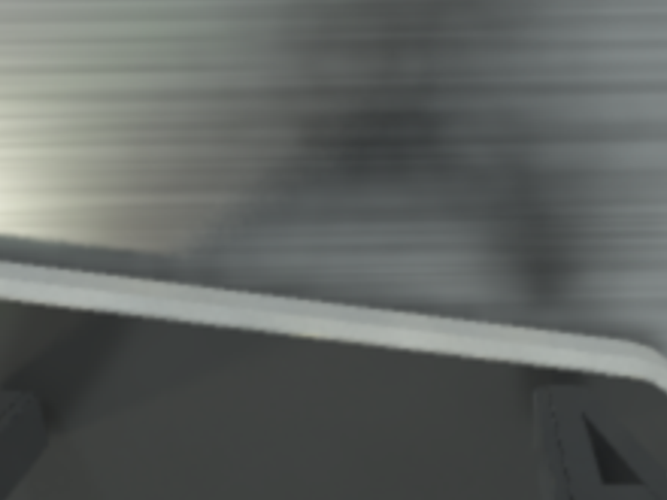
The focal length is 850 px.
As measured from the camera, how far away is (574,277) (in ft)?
0.362

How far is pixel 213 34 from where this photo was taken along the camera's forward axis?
0.346 feet

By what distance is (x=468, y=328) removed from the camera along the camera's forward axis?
0.362 ft

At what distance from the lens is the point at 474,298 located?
113mm

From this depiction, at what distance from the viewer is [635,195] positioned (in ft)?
0.347

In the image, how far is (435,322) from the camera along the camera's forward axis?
0.111 metres

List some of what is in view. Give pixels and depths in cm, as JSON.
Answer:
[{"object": "phone", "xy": [168, 486], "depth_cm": 11.9}]

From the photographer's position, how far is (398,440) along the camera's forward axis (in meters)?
0.113
